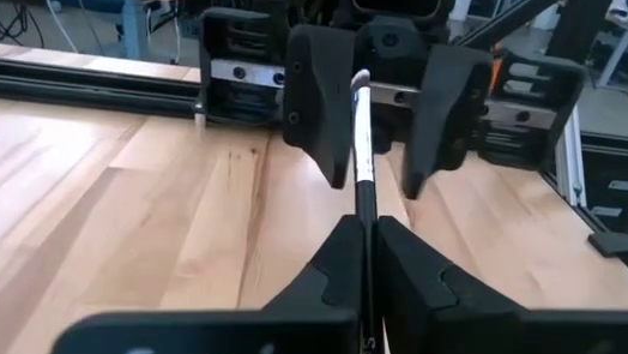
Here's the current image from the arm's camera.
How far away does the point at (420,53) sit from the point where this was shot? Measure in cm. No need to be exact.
18 cm
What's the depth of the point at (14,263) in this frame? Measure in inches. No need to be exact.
10 in
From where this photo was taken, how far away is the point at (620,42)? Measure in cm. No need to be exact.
393 cm
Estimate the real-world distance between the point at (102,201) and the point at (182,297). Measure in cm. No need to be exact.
13 cm
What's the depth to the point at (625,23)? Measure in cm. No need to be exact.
383 cm
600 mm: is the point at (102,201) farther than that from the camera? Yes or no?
no
